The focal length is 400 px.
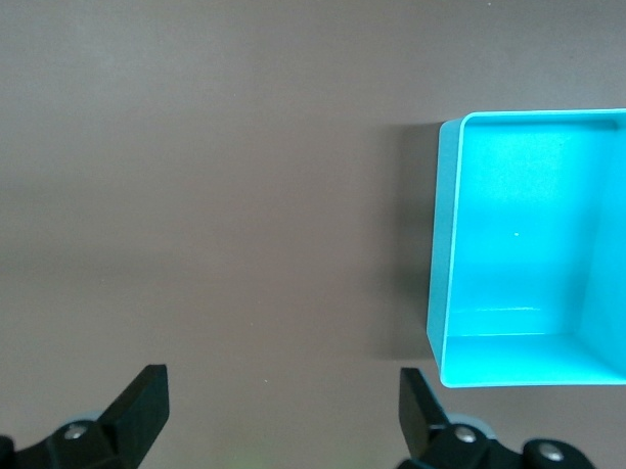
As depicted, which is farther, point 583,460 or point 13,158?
point 13,158

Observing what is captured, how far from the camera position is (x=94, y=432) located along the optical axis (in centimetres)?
10.7

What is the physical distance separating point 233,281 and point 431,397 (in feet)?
1.473

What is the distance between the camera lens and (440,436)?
0.347ft

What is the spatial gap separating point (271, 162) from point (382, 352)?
12.33 inches

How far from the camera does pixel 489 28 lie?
457mm

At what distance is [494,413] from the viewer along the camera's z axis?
0.606 metres

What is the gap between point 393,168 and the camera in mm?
503

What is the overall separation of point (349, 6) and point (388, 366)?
48.2cm

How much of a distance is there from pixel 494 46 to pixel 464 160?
0.136m

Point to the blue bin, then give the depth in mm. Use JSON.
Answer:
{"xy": [536, 282], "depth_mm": 544}

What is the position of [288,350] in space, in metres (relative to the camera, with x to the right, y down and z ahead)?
(-0.035, 0.170, 0.578)

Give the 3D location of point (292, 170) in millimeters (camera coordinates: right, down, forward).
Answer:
(-27, -82, 505)

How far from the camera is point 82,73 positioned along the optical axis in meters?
0.473

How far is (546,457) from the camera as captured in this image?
9.3 centimetres

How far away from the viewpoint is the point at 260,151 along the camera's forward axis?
1.634 feet

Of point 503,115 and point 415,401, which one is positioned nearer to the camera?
point 415,401

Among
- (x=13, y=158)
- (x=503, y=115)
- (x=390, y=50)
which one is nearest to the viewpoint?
(x=503, y=115)
